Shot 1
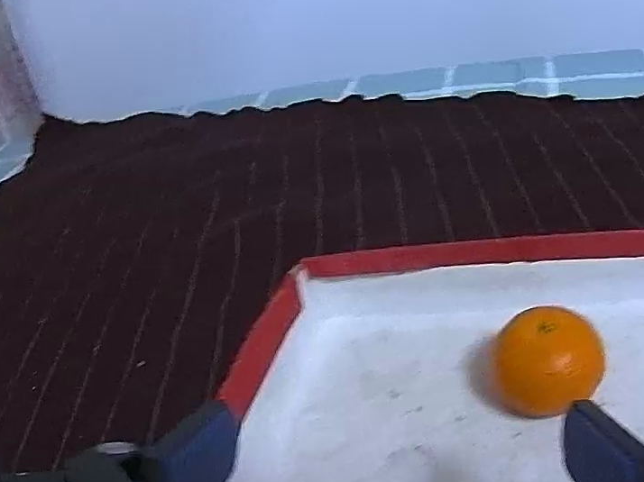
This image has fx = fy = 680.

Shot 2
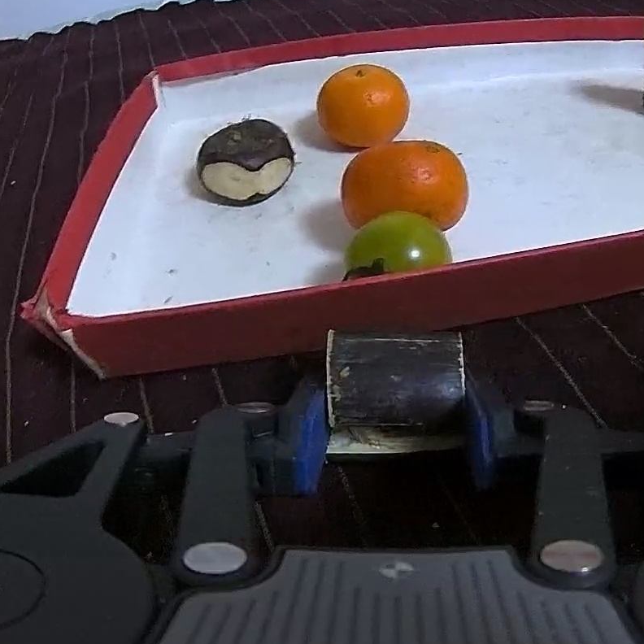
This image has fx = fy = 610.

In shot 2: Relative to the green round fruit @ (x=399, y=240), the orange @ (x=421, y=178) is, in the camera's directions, 0.8 cm right, 2.0 cm up and 2.1 cm forward.
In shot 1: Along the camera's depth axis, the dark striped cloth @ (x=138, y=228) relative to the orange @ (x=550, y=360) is farther.
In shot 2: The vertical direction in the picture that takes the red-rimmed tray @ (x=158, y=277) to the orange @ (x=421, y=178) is up.
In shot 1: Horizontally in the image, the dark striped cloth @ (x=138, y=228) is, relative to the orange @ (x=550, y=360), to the left.
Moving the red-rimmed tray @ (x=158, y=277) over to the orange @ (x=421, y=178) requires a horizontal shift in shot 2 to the right.
